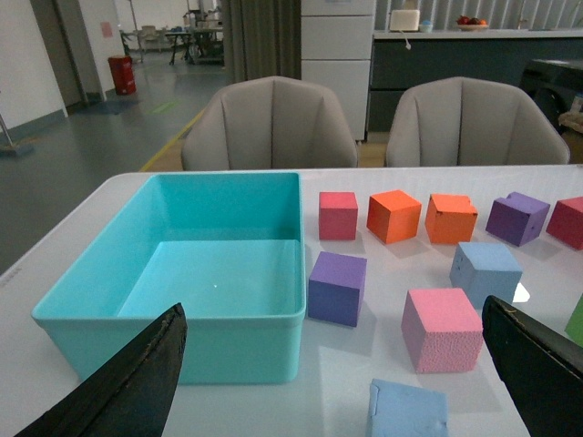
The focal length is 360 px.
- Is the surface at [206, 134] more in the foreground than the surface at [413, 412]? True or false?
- false
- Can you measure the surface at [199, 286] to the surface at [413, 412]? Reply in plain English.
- The surface at [199, 286] and the surface at [413, 412] sit about 31.7 cm from each other.
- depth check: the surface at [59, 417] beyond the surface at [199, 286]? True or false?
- false
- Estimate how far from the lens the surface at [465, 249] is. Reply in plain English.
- The surface at [465, 249] has a depth from the camera of 45.0 cm.
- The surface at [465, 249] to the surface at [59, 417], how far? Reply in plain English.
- The actual distance between the surface at [465, 249] and the surface at [59, 417] is close to 46.6 cm.
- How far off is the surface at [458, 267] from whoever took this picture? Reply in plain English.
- The z-distance from the camera to the surface at [458, 267] is 46.6 cm.
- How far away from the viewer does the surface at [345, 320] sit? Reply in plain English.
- The surface at [345, 320] lies at roughly 42.1 cm from the camera.
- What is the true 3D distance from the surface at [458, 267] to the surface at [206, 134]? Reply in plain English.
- distance from the surface at [458, 267] to the surface at [206, 134] is roughly 74.4 cm
